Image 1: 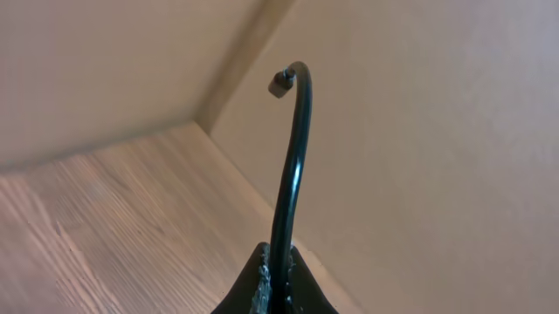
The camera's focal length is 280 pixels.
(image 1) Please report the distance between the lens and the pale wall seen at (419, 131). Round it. 48 cm.
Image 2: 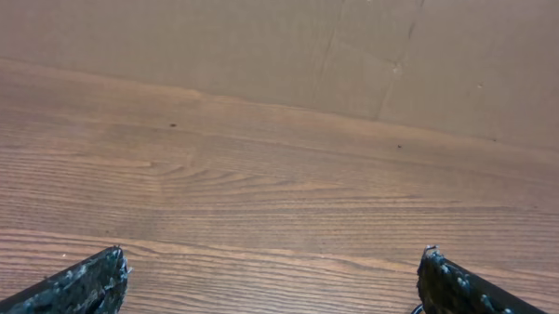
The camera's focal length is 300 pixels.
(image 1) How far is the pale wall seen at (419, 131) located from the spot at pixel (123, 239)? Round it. 53 cm.
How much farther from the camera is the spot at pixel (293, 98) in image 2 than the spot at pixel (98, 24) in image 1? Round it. 24 cm.
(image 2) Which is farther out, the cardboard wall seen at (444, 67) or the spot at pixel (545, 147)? The spot at pixel (545, 147).
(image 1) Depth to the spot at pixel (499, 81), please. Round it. 41 cm.
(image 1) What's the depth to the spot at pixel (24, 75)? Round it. 35 cm.
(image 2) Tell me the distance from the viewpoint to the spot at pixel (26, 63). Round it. 53 cm.
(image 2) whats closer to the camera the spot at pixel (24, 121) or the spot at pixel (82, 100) The spot at pixel (24, 121).
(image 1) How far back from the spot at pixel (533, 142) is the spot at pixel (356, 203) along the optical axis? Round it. 17 cm.
